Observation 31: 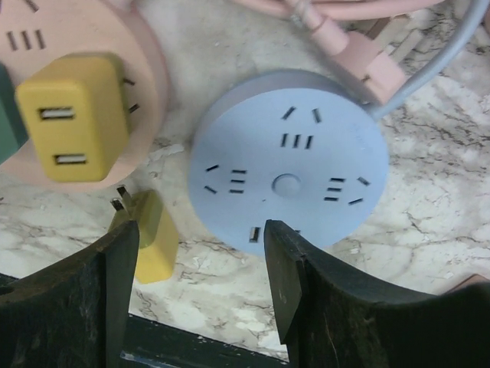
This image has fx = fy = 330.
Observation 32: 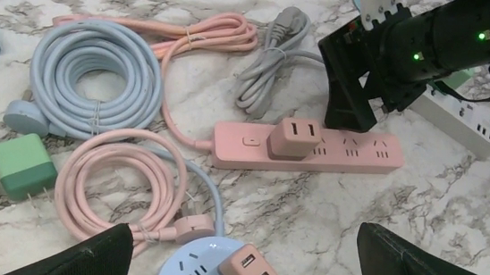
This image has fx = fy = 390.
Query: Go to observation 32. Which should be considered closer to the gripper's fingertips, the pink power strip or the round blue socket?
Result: The round blue socket
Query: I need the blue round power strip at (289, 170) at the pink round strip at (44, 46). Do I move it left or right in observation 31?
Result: Left
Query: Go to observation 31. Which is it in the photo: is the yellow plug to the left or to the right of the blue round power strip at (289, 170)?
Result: Left
